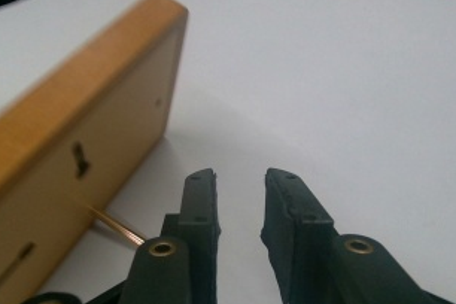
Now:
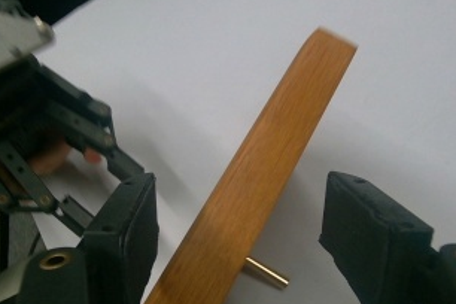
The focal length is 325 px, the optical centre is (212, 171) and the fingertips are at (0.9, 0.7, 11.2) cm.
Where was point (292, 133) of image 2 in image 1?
[118, 49]
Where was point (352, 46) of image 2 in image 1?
[182, 6]
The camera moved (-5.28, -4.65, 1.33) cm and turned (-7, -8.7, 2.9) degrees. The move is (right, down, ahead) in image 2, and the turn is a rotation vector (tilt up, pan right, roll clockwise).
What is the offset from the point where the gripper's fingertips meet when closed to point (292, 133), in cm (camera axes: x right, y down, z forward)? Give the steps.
Match in image 1: (118, 49)
Lens distortion: small
Corrected for the turn = (118, 49) rotated by (7, 8.7, -2.9) degrees = (159, 10)
Shift in x = 159 - 292 = -133 px
Pixels from centre = 159 - 212 = -53 px
Depth = (focal length · move right - pixels from centre · move ahead) / shift = (325 · (-5.28) - (-53) · 1.33) / (-133) = (-1716 - (-70.49)) / (-133) = -1645.51 / (-133) = 12.4 cm
Right of the camera = (x - centre x) · depth / focal length = (292 - 212) · 12.4 / 325 = 3.1 cm
Down from the camera = (y - centre y) · depth / focal length = (133 - 171) · 12.4 / 325 = -1.4 cm
Offset = (right, down, depth) - fingertips = (3.1, -1.4, 12.4) - (0.9, 0.7, 11.2) = (2.2, -2.1, 1.2) cm
Between the fingers? no
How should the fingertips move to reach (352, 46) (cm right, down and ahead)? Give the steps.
Match in image 1: (182, 6)
Lens distortion: small
Corrected for the turn = (182, 6) rotated by (7, 8.7, -2.9) degrees = (221, -46)
Shift in x = 221 - 352 = -131 px
Pixels from centre = 221 - 212 = 9 px
Depth = (focal length · move right - pixels from centre · move ahead) / shift = (325 · (-5.28) - 9 · 1.33) / (-131) = (-1716 - 11.97) / (-131) = -1727.97 / (-131) = 13.2 cm
Right of the camera = (x - centre x) · depth / focal length = (352 - 212) · 13.2 / 325 = 5.7 cm
Down from the camera = (y - centre y) · depth / focal length = (46 - 171) · 13.2 / 325 = -5.1 cm
Offset = (right, down, depth) - fingertips = (5.7, -5.1, 13.2) - (0.9, 0.7, 11.2) = (4.8, -5.8, 2.0) cm
Between the fingers? no
